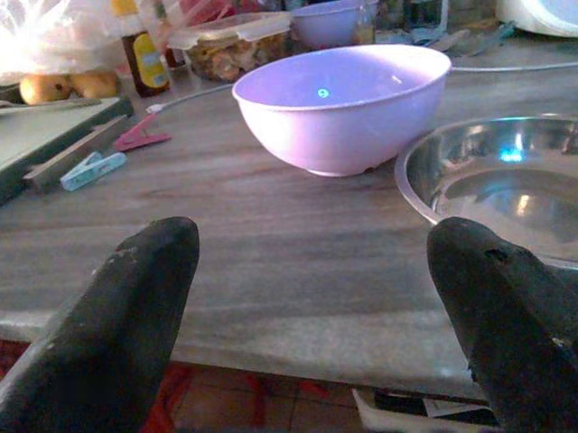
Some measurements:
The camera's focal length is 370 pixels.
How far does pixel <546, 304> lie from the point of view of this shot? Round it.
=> 0.06 meters
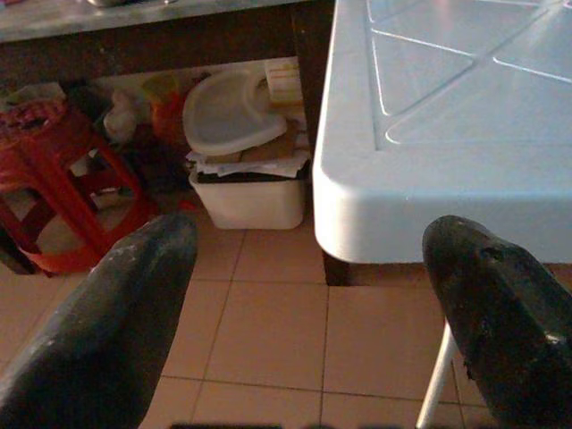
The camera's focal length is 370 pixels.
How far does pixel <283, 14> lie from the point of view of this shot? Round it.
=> 0.48 meters
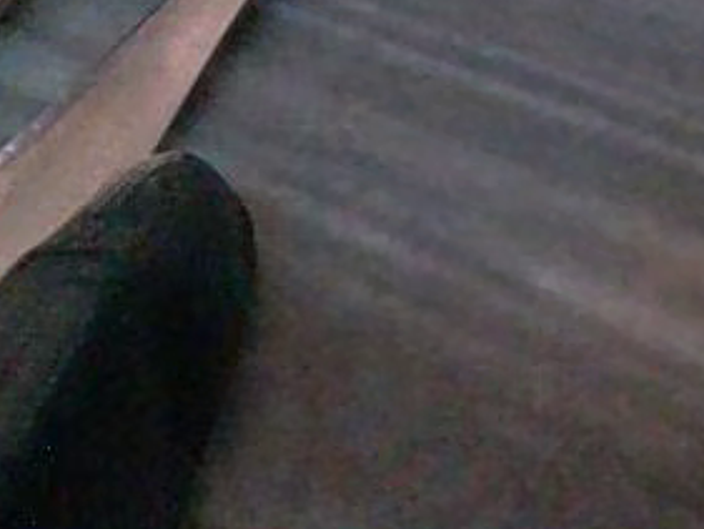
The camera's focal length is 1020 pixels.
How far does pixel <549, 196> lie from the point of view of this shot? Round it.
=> 0.11 meters
